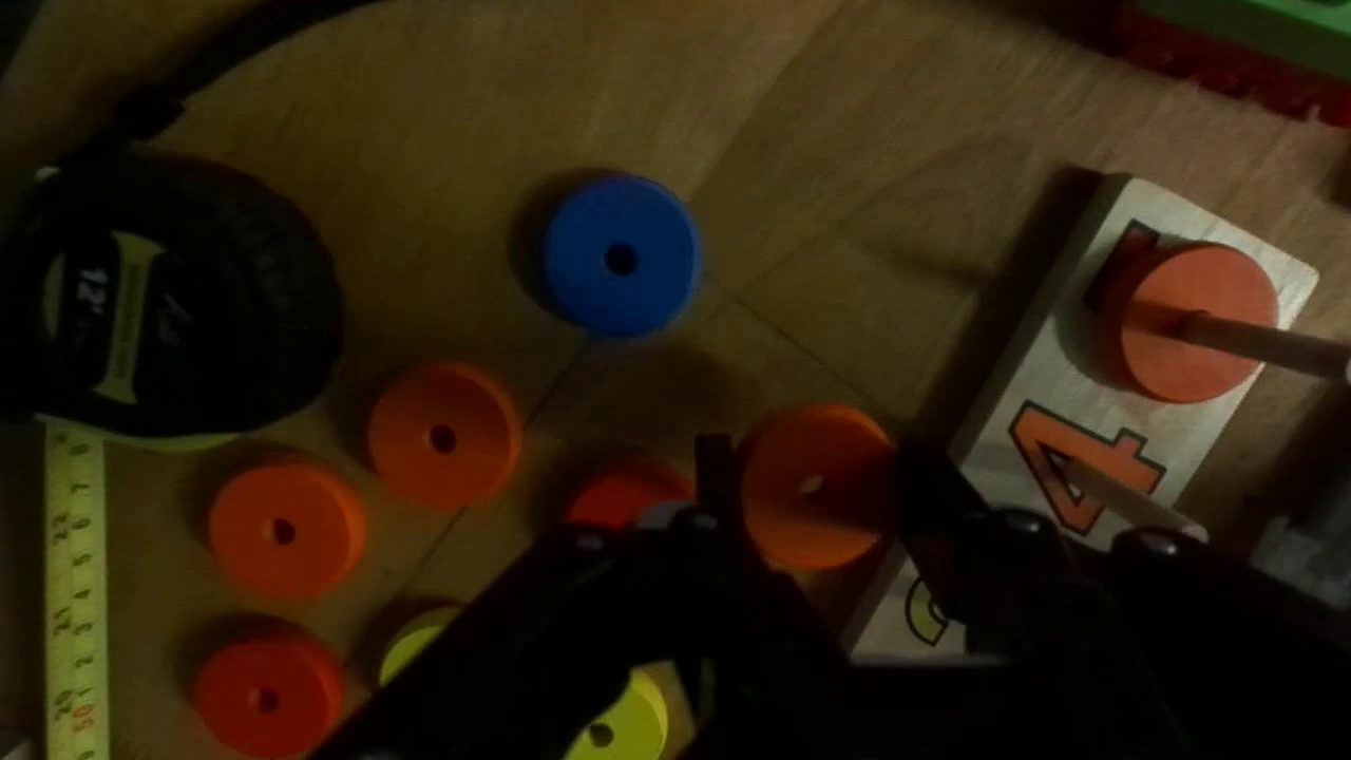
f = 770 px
**The blue token seen at (622, 296): how wide? Answer in a sentence.**
A grasp on the blue token seen at (622, 296) requires a jaw opening of about 0.039 m.

**Work out which of the orange token seen at (809, 521) and the holder seen at (1054, 371) is closer to the camera. Answer in a sentence.**
The nearer to the camera, of the orange token seen at (809, 521) and the holder seen at (1054, 371), is the orange token.

**Which sits in front relative to the camera, the tape measure seen at (243, 285) or the blue token seen at (622, 296)? Answer in a sentence.**
Between the tape measure seen at (243, 285) and the blue token seen at (622, 296), the one that comes first in depth is the tape measure.

**Using depth, how far is the holder seen at (1054, 371) from the tape measure seen at (243, 285)? Answer in a sentence.**
The segment joining the holder seen at (1054, 371) and the tape measure seen at (243, 285) has a length of 0.186 m.

